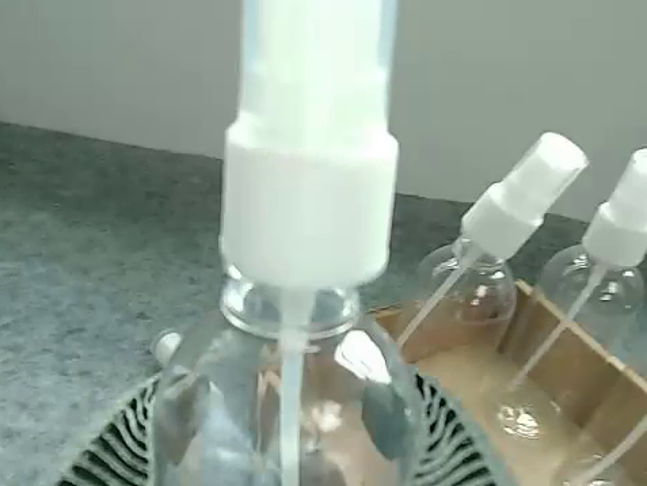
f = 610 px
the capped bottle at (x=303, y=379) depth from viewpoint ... 7.7 cm
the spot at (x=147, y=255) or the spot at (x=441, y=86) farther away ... the spot at (x=441, y=86)
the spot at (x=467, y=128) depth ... 45.2 cm
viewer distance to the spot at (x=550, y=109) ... 43.9 cm
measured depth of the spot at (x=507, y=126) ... 44.9 cm
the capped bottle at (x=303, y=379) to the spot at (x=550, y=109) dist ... 41.2 cm
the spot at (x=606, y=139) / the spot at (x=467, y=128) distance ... 9.8 cm
